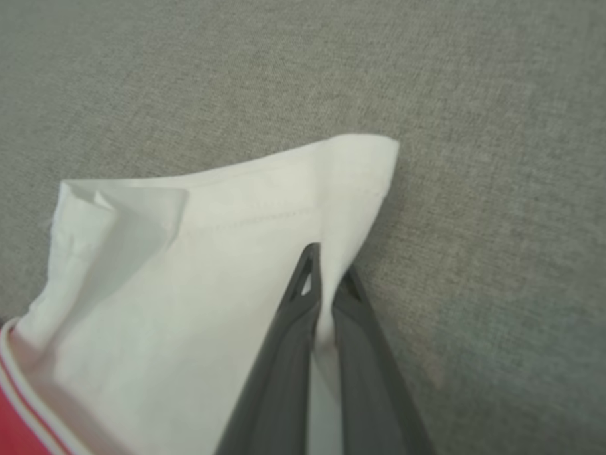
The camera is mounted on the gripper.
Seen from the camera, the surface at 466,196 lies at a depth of 0.10 m.
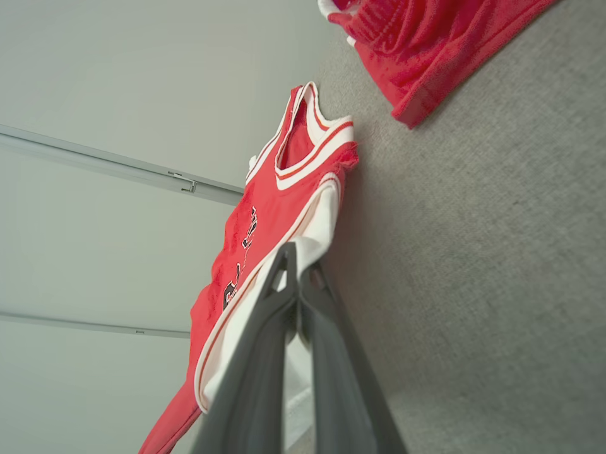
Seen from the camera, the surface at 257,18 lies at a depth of 0.55 m.
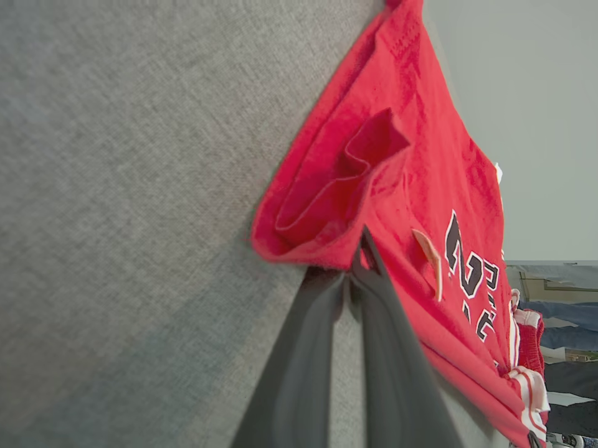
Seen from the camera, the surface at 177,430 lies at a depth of 0.09 m.
